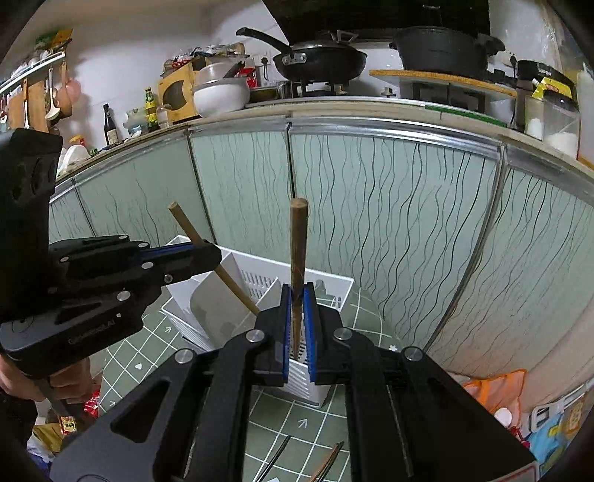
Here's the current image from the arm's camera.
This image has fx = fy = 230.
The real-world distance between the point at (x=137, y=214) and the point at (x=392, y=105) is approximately 0.788m.
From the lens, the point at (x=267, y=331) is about 0.086m away.
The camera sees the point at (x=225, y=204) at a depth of 0.779m.
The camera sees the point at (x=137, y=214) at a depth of 0.637m.
